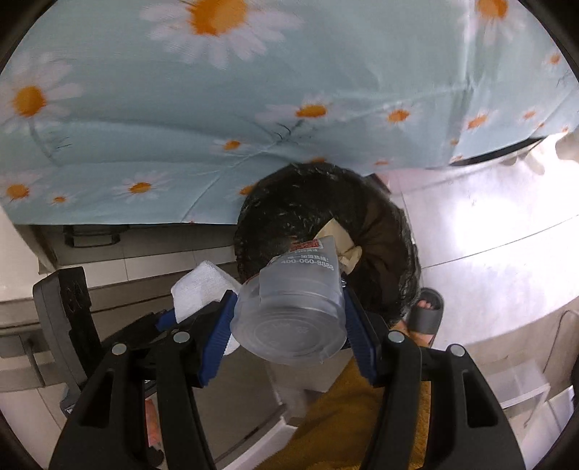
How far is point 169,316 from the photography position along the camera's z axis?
0.184 m

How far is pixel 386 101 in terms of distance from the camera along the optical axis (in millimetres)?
124

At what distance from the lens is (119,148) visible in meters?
0.111

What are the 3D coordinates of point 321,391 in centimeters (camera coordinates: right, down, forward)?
(16.7, 74.1, 89.9)

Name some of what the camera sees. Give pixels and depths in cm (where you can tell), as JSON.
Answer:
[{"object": "yellow cloth", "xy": [347, 416]}, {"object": "white cloth", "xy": [199, 289], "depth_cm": 17.5}, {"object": "clear plastic cup", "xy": [292, 307]}, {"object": "dark sandal", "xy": [426, 311], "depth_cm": 60.5}]

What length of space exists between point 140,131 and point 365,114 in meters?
0.160

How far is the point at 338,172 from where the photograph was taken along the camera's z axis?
9.50 inches

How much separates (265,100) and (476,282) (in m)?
0.814

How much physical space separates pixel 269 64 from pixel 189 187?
0.177 m

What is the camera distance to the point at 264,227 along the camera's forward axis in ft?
1.146

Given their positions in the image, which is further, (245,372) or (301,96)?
(245,372)

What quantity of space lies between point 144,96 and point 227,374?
40.67 inches

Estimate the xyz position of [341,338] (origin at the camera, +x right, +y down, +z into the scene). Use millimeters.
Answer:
(27, 49, 100)

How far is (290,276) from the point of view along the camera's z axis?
10.0 cm

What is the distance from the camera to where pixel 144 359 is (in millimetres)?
62

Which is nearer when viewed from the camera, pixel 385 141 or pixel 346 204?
pixel 385 141

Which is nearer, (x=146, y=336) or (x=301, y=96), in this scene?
(x=301, y=96)

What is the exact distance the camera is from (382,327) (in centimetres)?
8.1
